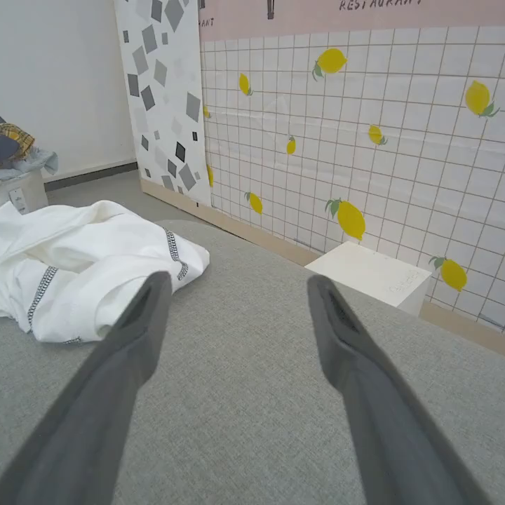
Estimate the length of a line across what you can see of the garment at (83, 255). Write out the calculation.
Actual size ~ 14.6 cm
Opposite edges: (40, 341), (111, 201)
Apparent size = sqrt((111 - 40)**2 + (341 - 201)**2) = 157 px
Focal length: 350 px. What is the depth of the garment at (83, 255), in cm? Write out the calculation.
Depth = focal length * actual size / apparent size = 350 * 14.6 / 157 = 32.5 cm
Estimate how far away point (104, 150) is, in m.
1.89
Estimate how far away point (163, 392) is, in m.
0.25
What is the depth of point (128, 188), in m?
1.75
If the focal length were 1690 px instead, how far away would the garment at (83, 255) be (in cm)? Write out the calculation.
Depth = focal length * actual size / apparent size = 1690 * 14.6 / 157 = 157.2 cm
